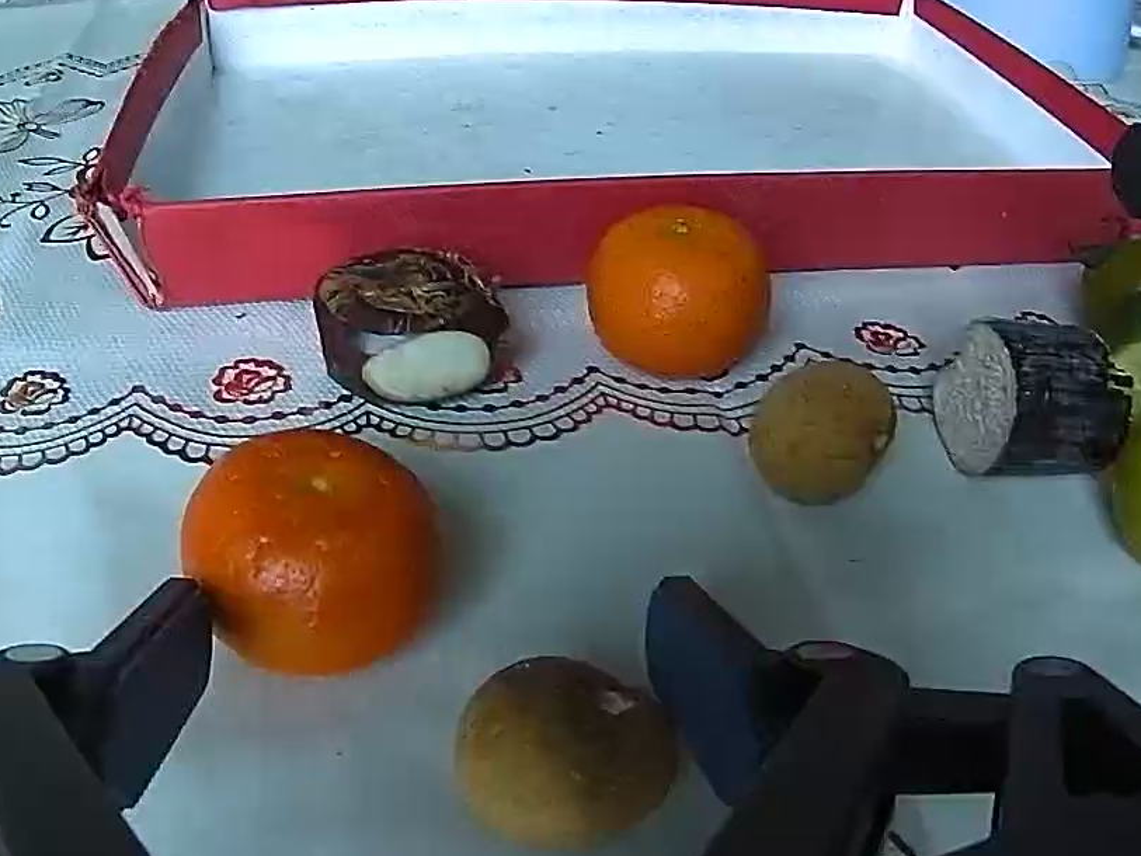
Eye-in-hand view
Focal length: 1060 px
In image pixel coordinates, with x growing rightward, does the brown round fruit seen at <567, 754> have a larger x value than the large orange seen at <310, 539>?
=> Yes.
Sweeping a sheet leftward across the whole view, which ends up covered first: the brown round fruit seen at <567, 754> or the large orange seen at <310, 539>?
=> The brown round fruit.
